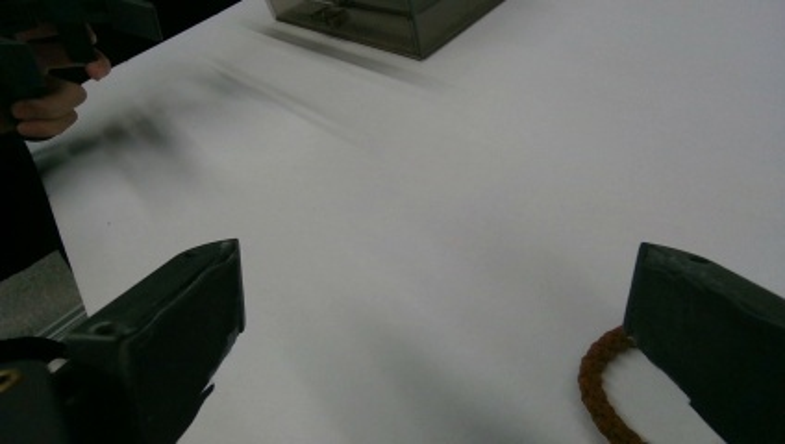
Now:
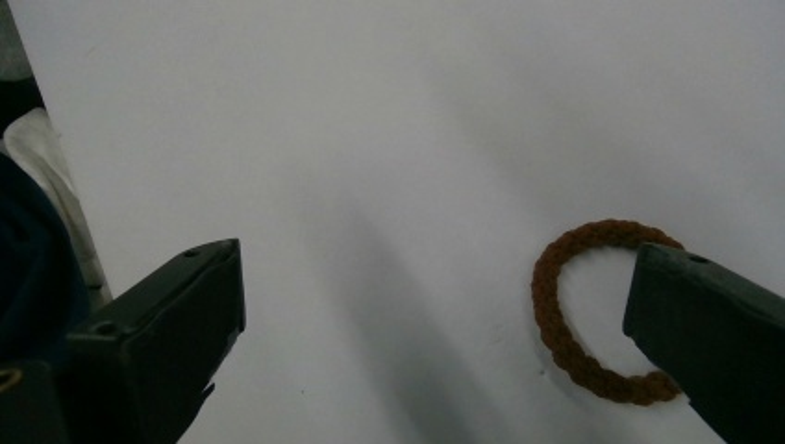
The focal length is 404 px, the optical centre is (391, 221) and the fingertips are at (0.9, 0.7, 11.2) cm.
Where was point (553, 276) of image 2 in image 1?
[598, 370]
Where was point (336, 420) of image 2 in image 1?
out of view
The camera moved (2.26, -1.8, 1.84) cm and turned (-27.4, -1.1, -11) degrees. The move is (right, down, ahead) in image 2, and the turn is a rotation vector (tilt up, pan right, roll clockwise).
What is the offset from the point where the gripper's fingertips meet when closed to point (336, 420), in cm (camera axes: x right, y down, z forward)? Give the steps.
Match in image 1: out of view, so can't triangulate
Depth by eye ≈ 13.0 cm
Right of the camera = (x − centre x) × depth / focal length = (336 − 391) × 13.0 / 404 = -1.8 cm
Down from the camera = (y − centre y) × depth / focal length = (420 − 221) × 13.0 / 404 = 6.4 cm
Offset = (right, down, depth) − fingertips = (-1.8, 6.4, 13.0) − (0.9, 0.7, 11.2) = (-2.7, 5.7, 1.8) cm
Would the fingertips close on that exact spot? no
